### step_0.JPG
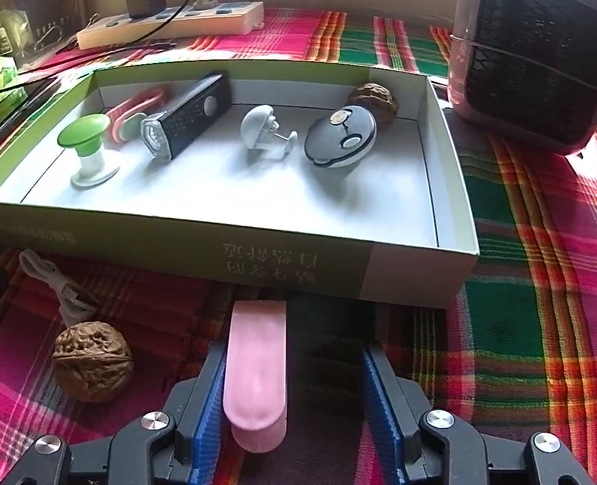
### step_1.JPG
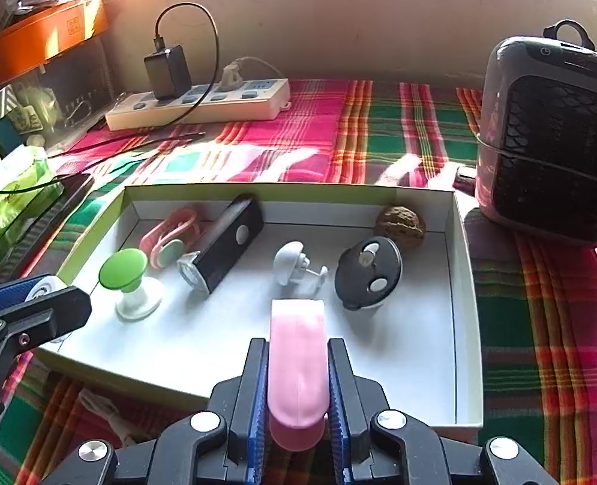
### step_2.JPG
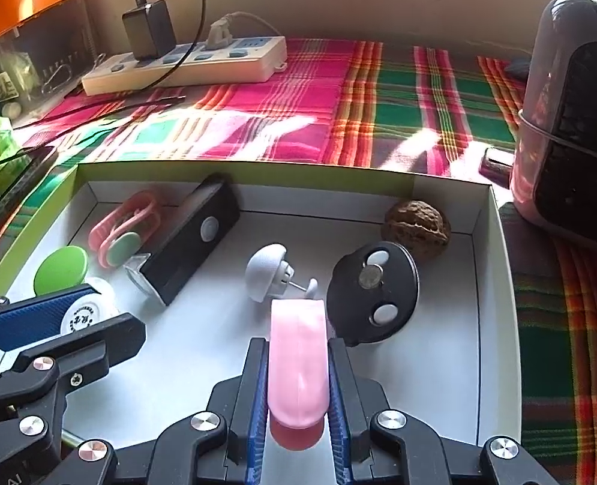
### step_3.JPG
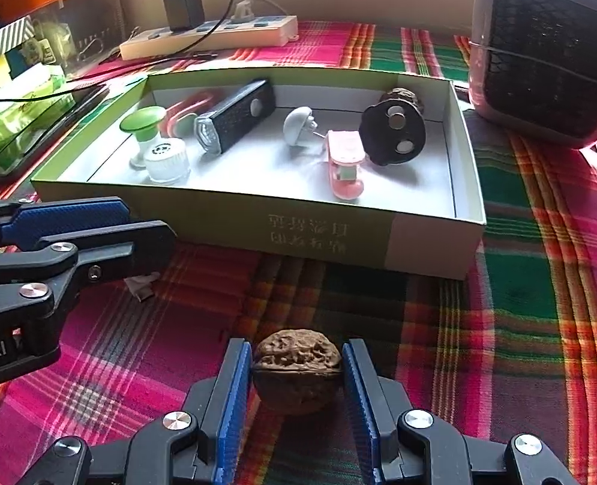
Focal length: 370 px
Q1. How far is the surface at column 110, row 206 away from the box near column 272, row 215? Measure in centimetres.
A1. around 7.1 cm

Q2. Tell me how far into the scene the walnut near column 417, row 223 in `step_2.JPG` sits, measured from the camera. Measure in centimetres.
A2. around 15.5 cm

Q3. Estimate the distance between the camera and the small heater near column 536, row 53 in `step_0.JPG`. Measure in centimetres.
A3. around 17.3 cm

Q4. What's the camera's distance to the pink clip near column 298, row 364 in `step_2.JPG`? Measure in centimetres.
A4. around 10.3 cm

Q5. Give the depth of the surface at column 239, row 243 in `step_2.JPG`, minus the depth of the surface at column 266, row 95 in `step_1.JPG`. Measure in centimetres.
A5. -20.6 cm

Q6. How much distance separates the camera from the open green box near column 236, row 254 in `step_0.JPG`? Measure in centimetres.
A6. around 12.9 cm

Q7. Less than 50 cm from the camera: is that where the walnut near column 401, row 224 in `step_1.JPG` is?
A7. yes

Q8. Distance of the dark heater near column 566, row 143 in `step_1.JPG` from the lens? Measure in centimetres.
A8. around 17.0 cm

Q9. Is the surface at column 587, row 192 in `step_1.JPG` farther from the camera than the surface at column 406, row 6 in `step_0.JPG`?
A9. no

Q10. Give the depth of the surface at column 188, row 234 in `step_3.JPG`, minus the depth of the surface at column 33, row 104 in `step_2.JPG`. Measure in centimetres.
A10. -24.0 cm

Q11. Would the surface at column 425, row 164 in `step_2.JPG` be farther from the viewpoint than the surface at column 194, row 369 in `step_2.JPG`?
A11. yes

